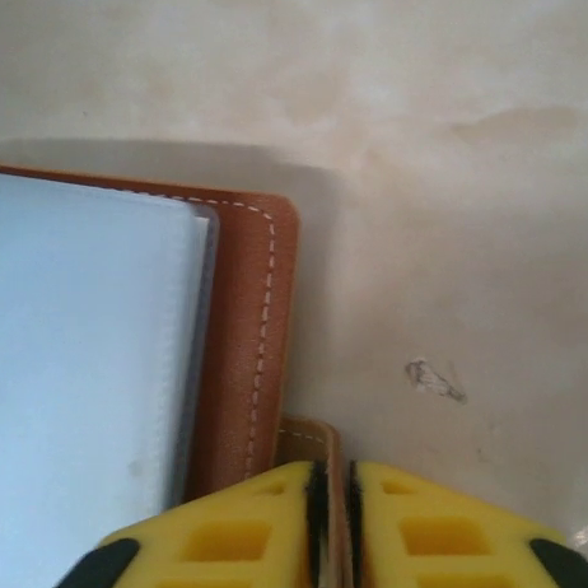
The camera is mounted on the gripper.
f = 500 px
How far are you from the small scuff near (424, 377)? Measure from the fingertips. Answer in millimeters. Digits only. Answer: 26
